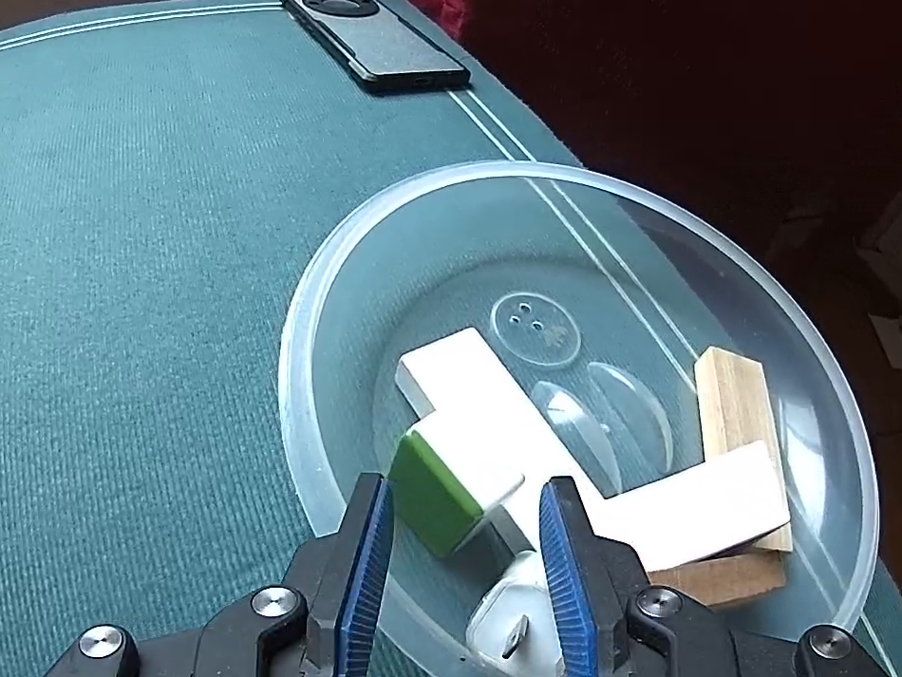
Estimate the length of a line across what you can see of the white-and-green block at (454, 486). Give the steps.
Physical size ≈ 2.9 cm
Endpoints: (404, 435), (485, 517)
Apparent size = √((485 − 404)² + (517 − 435)²) = 115 px
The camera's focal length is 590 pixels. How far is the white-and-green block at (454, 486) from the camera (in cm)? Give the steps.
Distance = focal length × physical size / apparent size = 590 × 2.9 / 115 = 14.9 cm
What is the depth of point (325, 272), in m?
0.176
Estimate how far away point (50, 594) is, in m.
0.122
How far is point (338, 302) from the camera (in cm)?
17.8
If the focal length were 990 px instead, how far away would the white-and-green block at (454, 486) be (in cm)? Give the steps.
Distance = focal length × physical size / apparent size = 990 × 2.9 / 115 = 25.0 cm
